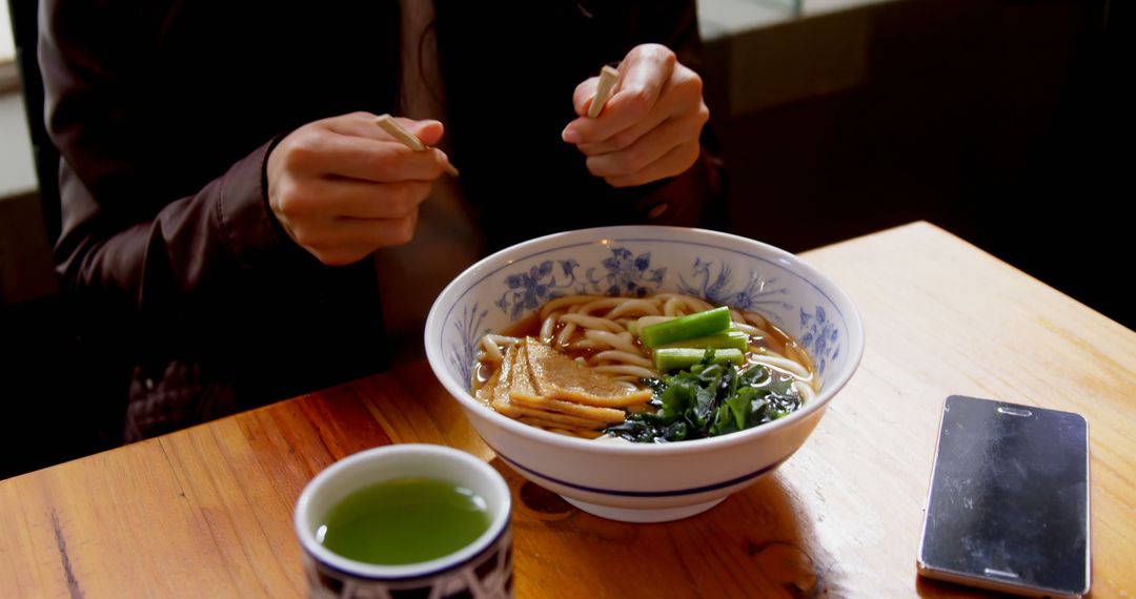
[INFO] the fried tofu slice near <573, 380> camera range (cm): 70.0
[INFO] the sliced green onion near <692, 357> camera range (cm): 72.9
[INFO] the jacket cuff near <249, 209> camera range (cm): 79.5
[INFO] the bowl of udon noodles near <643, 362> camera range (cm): 75.2
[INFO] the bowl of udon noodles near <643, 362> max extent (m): 0.214
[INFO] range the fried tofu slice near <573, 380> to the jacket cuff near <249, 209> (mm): 220
